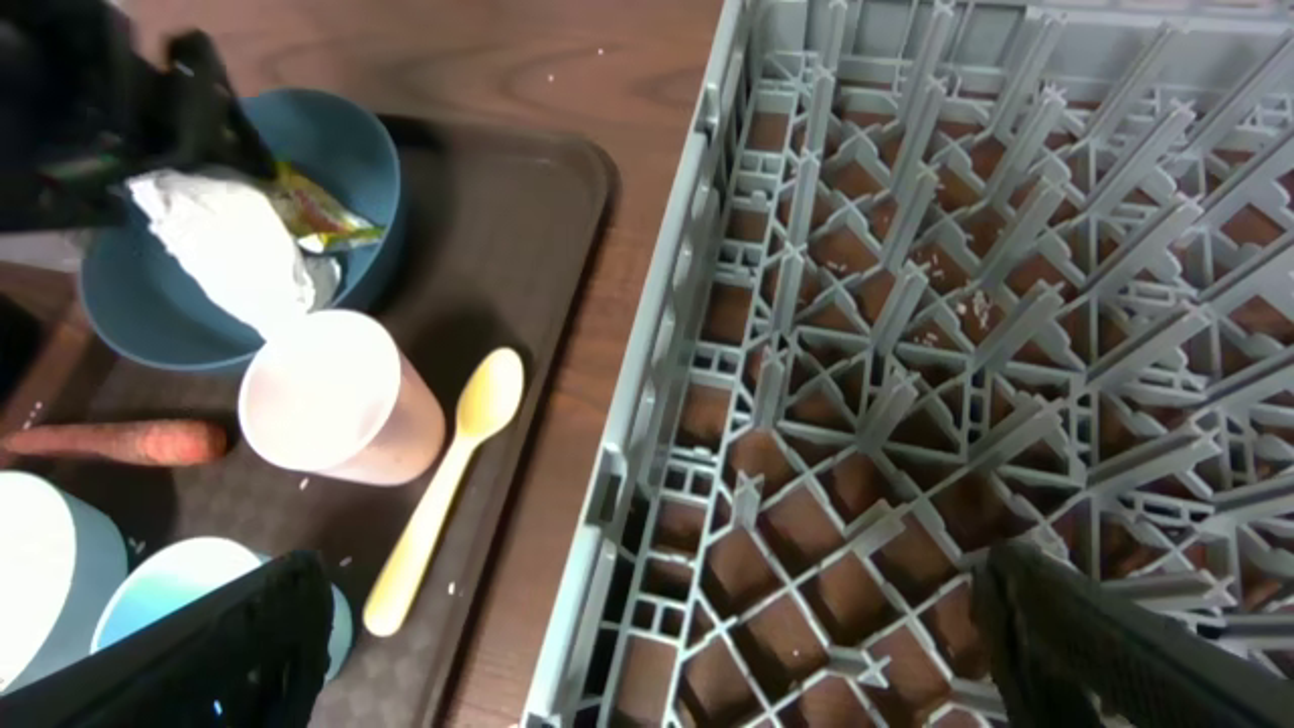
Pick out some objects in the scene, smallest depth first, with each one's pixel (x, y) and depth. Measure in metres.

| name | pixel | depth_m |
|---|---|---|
| light blue cup | [178, 575] | 0.275 |
| gray plastic dish rack | [815, 700] | 0.295 |
| pink cup | [332, 393] | 0.315 |
| light blue cup | [63, 559] | 0.318 |
| orange carrot | [168, 443] | 0.357 |
| yellow spoon | [490, 399] | 0.363 |
| blue bowl | [136, 296] | 0.405 |
| brown tray | [504, 225] | 0.423 |

